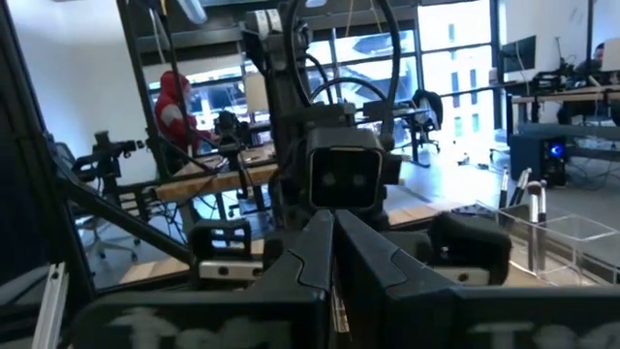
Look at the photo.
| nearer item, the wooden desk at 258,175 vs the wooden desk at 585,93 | The wooden desk at 258,175 |
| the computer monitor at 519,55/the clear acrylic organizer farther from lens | The computer monitor |
